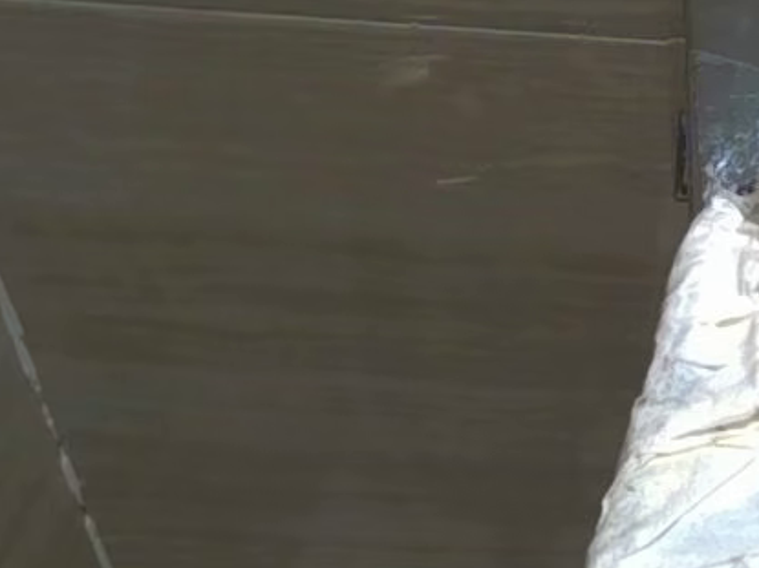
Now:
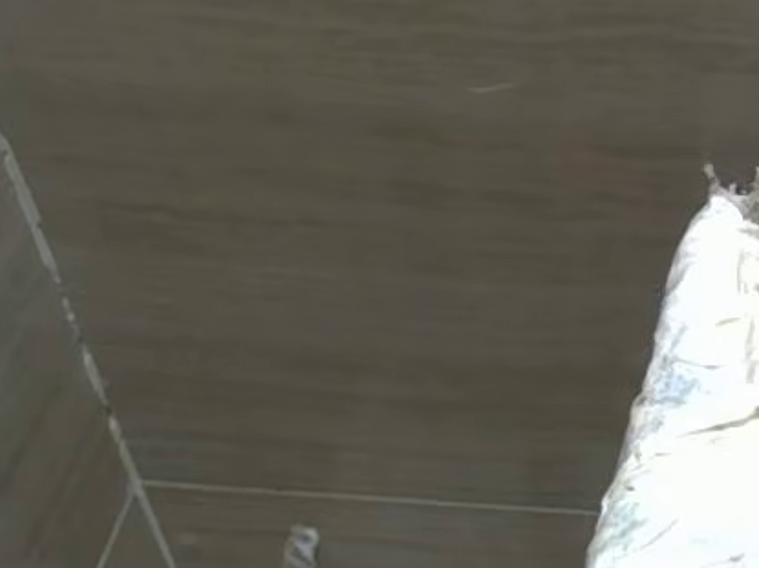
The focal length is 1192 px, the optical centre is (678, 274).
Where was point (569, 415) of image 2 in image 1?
[528, 508]
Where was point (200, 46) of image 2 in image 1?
[179, 178]
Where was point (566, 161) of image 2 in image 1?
[522, 277]
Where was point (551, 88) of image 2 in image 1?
[507, 212]
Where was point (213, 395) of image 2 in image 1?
[186, 494]
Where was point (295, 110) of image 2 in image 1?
[268, 233]
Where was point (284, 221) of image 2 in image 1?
[257, 334]
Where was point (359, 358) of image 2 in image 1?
[327, 458]
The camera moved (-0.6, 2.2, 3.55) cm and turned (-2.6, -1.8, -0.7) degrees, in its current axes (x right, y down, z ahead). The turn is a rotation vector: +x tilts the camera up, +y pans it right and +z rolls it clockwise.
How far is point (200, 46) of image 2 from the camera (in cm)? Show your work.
Same point in image 1: (179, 178)
Lens distortion: small
Without the rotation = (179, 178) rotated by (2.6, 1.8, 0.7) degrees = (222, 119)
Disparity in y = 119 − 46 = 73 px
Pixels from centre = 119 − 274 = -155 px
Depth = (focal length × move down − pixels from centre × move ahead) / disparity = (1192 × 2.2 − (-155) × 3.55) / 73 = (2622.4 − (-550.25)) / 73 = 3172.65 / 73 = 43.5 cm
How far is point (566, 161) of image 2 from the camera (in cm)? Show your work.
Same point in image 1: (522, 277)
Lens distortion: small
Without the rotation = (522, 277) rotated by (2.6, 1.8, 0.7) degrees = (560, 221)
Disparity in y = 221 − 161 = 60 px
Pixels from centre = 221 − 274 = -53 px
Depth = (focal length × move down − pixels from centre × move ahead) / disparity = (1192 × 2.2 − (-53) × 3.55) / 60 = (2622.4 − (-188.15)) / 60 = 2810.55 / 60 = 46.8 cm
